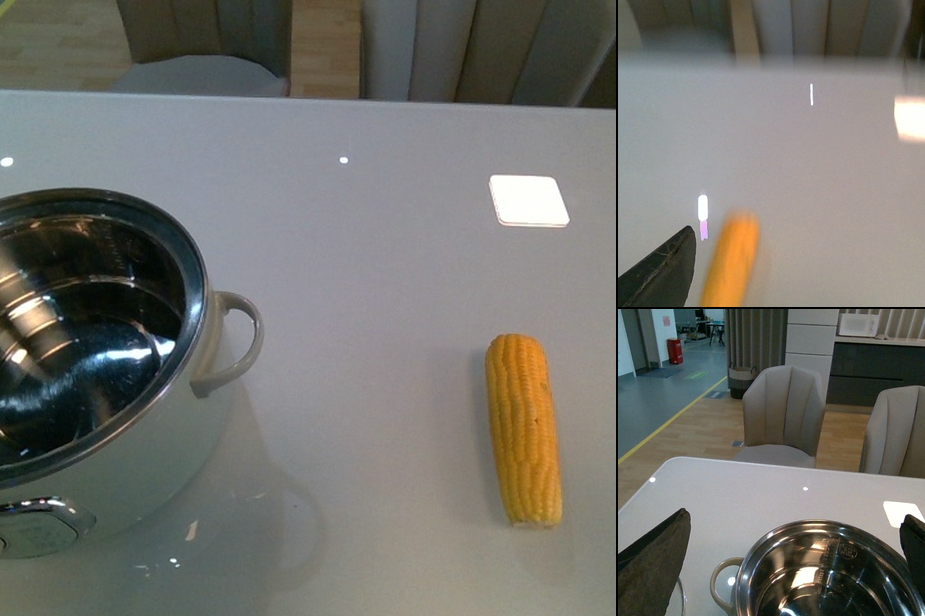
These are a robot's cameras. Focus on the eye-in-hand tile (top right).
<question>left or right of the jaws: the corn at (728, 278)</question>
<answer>left</answer>
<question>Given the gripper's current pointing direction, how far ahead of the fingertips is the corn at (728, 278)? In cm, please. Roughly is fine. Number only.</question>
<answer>16</answer>
